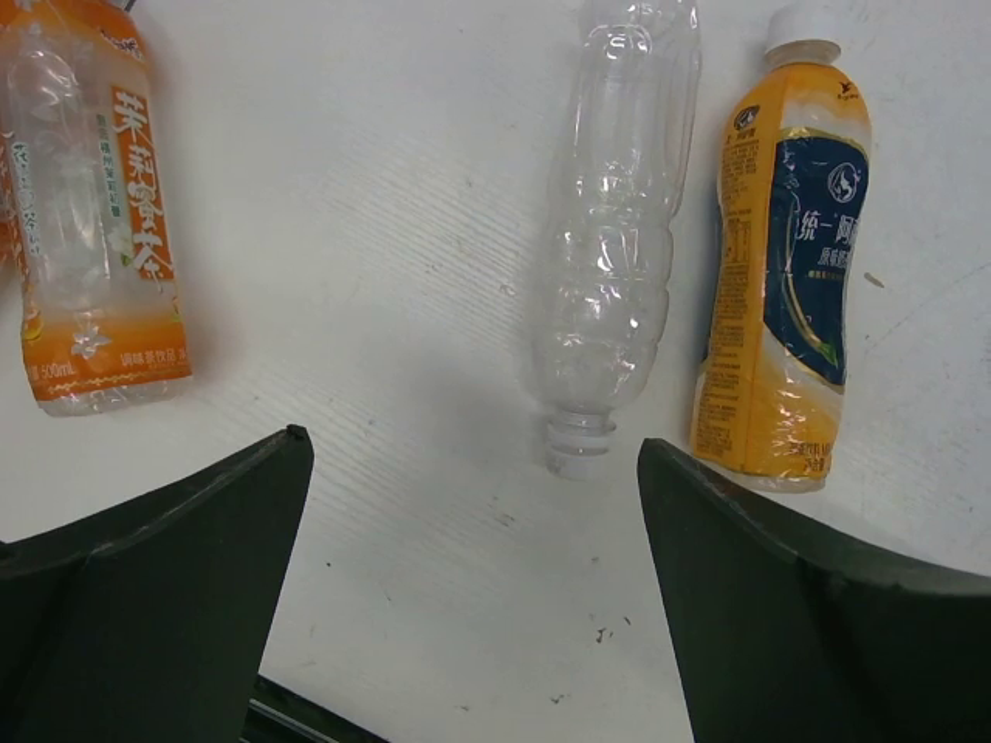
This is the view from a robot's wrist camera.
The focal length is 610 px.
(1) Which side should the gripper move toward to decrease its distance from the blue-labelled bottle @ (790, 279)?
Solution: right
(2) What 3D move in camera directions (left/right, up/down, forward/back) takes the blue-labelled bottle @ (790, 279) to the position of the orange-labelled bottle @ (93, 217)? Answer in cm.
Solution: left by 29.0; up by 2.3; back by 1.7
